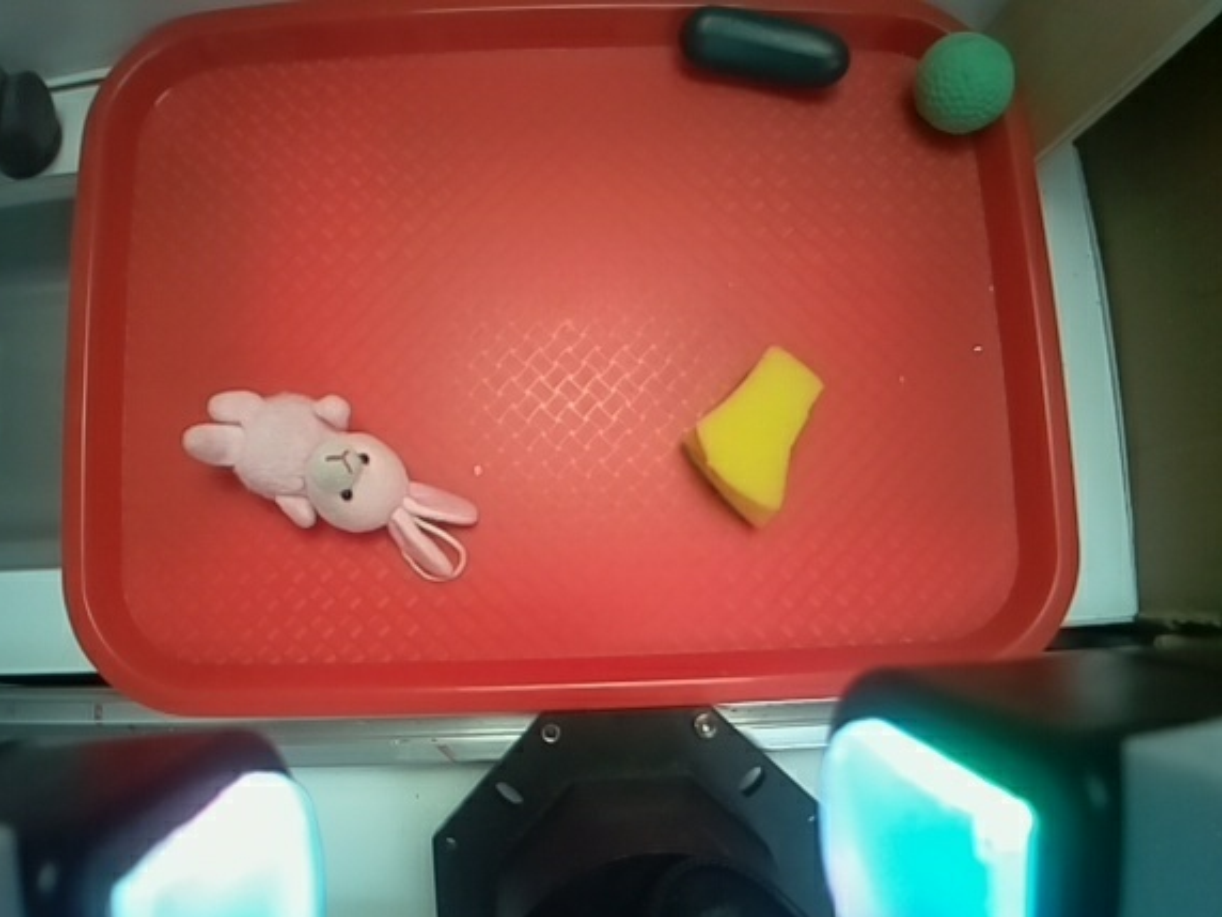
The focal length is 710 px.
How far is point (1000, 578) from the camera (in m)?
0.29
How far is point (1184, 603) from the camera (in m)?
0.27
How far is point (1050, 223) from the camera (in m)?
0.30
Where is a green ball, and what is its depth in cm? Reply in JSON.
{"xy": [966, 84], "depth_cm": 27.4}
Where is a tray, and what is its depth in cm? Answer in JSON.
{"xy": [567, 672], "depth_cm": 27.5}
